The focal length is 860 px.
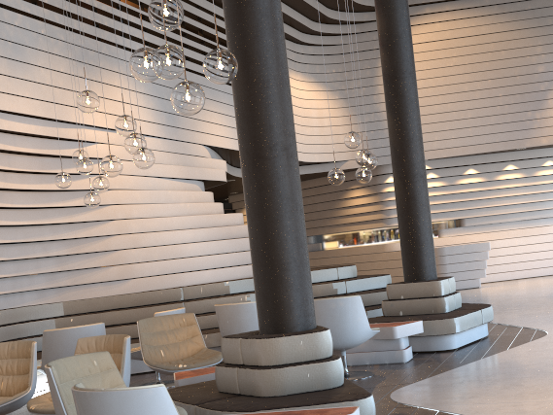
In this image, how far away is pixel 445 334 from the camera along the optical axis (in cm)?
866

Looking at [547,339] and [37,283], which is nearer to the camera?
[547,339]

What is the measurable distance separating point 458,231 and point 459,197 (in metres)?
0.79

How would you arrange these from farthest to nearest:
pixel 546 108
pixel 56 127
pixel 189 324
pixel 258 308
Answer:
pixel 546 108 > pixel 56 127 > pixel 189 324 > pixel 258 308

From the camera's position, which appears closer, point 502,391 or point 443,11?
point 502,391

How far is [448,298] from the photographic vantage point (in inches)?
363

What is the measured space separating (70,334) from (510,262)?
13.0 metres

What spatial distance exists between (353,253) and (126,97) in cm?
934

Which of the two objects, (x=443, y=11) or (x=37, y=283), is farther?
(x=443, y=11)

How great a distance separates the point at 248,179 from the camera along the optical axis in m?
5.48

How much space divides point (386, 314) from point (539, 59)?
9.55 meters

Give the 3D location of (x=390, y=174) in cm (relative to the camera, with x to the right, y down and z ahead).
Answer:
(236, -68, 1785)

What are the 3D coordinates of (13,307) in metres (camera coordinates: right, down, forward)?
(-2.96, 1.13, 9.63)

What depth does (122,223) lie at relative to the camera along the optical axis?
10320 millimetres

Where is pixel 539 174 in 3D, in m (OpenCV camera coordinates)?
(5.57, -0.69, 18.13)

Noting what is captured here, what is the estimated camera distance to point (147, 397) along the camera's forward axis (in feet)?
11.1

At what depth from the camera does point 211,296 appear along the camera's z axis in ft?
34.9

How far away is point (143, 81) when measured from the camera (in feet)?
14.0

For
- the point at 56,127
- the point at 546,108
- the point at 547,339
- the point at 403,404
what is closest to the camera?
the point at 403,404

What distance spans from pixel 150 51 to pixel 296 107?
12.8 meters

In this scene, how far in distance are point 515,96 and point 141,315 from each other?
10.1 meters

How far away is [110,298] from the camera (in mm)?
10167

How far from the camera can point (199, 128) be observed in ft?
41.5
